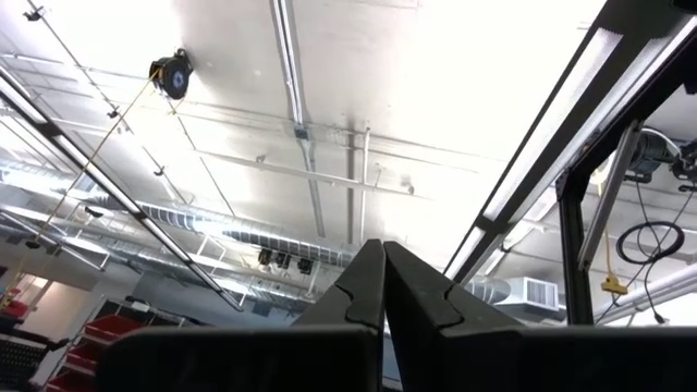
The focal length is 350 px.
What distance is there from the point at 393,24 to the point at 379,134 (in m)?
0.87

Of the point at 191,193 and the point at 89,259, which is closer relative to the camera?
the point at 191,193

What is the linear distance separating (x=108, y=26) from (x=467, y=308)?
3.34 metres

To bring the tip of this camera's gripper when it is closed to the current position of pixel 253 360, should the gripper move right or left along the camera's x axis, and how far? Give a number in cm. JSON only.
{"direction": "left", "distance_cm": 2.0}

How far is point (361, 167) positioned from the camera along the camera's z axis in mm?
3062

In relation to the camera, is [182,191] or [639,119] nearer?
[639,119]

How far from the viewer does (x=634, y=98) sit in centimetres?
61.2

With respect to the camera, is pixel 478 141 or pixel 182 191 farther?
pixel 182 191

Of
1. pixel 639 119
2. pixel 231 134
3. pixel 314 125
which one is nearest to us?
pixel 639 119

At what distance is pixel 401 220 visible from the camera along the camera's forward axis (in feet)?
11.58

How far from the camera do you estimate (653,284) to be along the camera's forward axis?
289.2 cm

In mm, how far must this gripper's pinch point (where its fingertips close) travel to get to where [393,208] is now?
3330

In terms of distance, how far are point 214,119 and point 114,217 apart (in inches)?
118.77

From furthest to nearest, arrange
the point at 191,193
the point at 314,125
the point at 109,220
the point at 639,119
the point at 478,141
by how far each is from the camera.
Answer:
the point at 109,220 → the point at 191,193 → the point at 314,125 → the point at 478,141 → the point at 639,119

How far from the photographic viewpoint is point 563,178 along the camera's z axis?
795 mm

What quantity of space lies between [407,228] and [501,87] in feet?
5.99

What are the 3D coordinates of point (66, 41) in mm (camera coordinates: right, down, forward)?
(-2289, -1266, 2809)

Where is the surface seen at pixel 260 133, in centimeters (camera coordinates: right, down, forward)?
(-79.0, -57.5, 308.5)

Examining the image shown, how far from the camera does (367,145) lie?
2.80m

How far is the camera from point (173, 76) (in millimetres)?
2483

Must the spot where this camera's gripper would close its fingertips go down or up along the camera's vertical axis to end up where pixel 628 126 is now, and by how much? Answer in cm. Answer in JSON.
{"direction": "up", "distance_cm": 15.1}

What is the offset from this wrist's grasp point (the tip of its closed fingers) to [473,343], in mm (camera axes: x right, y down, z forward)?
(7, 1, -61)

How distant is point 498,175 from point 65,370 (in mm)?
5321

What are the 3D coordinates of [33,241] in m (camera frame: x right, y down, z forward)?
(-4.696, 0.624, 5.151)

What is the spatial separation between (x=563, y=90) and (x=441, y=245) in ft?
8.58

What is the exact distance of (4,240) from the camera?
553.3 cm

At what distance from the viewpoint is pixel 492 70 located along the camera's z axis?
2.01 meters
